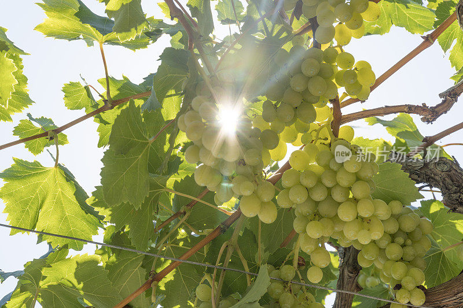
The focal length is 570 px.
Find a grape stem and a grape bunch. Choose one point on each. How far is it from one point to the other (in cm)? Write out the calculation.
Grape stem: pixel (409, 56), depth ~ 76.3 cm
Grape bunch: pixel (400, 252), depth ~ 65.7 cm
Gap in the image plane ~ 25.1 cm
Depth gap = 76.3 - 65.7 = 10.6 cm
Distance = sqrt(gap in the image plane**2 + depth gap**2) = sqrt(25.1**2 + 10.6**2) = 27.2 cm
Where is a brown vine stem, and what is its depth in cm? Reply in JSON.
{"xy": [183, 257], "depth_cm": 68.4}
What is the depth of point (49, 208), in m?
0.863
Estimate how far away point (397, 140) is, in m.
0.924
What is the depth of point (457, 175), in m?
0.849
